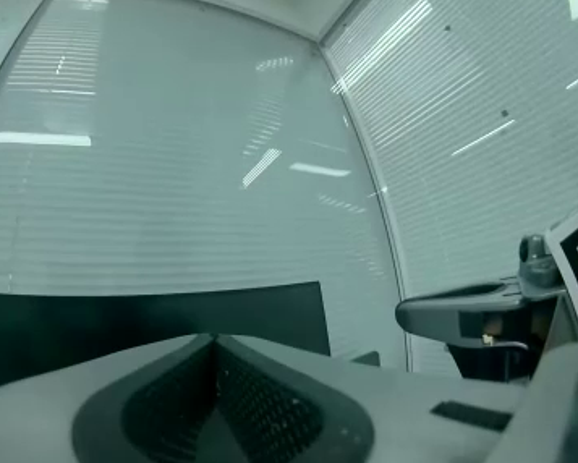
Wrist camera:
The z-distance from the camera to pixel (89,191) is 14.4 inches.
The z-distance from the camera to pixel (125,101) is 17.8 inches.
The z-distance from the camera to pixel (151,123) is 18.9 inches.
